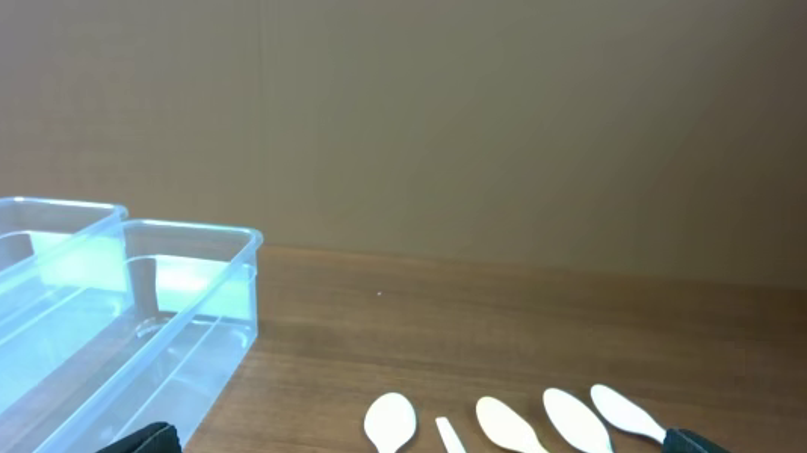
If each half of the frame held a separate inventory, which half's inventory, right or left, would contain the container @ [108, 360]?
(A) left (B) right
(A) left

Cropping away the half of the image without the part of the container @ [108, 360], which half would be kept, left or right?
(A) left (B) right
(A) left

